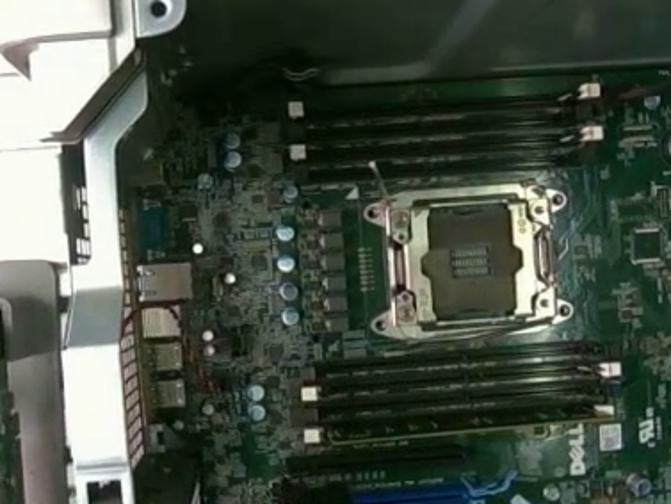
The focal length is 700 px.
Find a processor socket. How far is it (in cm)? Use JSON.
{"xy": [472, 264], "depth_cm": 34.7}
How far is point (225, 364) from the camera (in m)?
0.35
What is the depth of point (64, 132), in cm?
20.5
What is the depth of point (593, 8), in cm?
26.4
